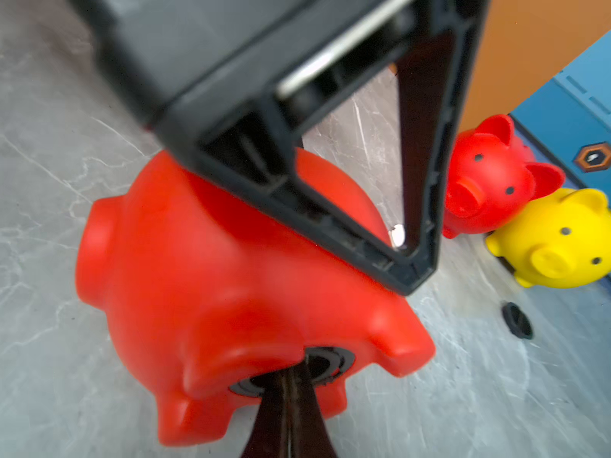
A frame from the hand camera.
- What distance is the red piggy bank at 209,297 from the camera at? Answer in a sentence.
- The red piggy bank at 209,297 sits about 0.064 m away.
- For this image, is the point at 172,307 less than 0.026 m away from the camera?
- no
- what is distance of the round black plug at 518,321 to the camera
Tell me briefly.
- About 0.287 m from the camera.
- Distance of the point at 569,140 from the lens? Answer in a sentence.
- It's about 0.452 m away.
